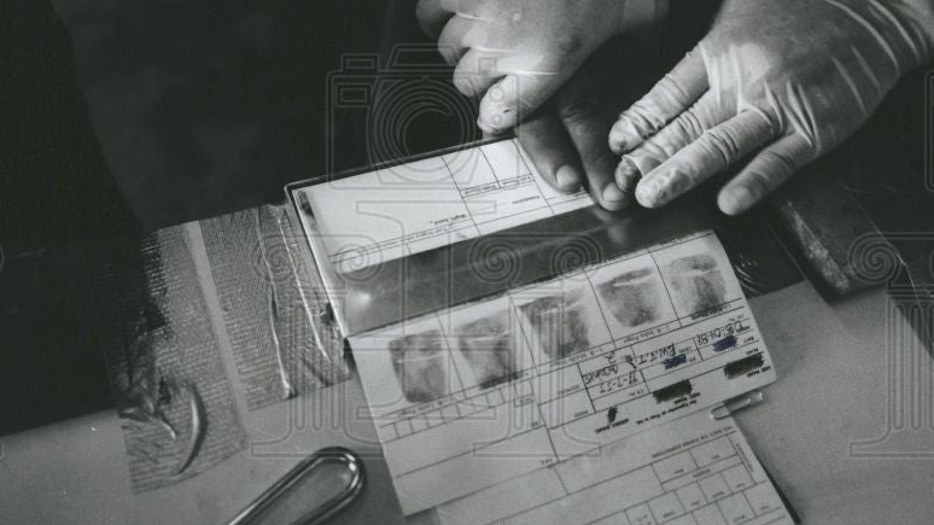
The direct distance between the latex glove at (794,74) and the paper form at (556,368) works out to 200mm.
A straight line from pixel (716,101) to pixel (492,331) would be 169mm long.
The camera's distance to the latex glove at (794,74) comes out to 506mm.
